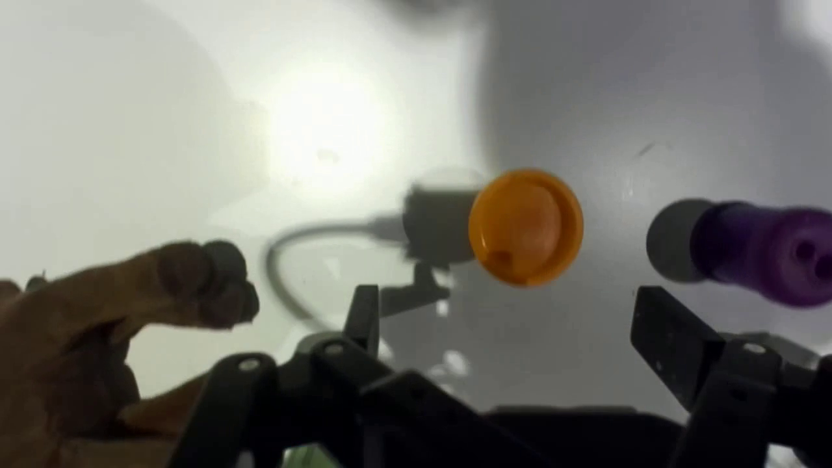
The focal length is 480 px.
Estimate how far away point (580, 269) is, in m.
0.270
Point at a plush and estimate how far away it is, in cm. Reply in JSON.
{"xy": [85, 325], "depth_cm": 22.1}
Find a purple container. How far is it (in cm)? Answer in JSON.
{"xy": [773, 253], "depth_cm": 21.4}
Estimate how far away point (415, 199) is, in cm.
26.2
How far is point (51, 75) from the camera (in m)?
0.246
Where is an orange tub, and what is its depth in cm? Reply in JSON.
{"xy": [525, 228], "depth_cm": 21.1}
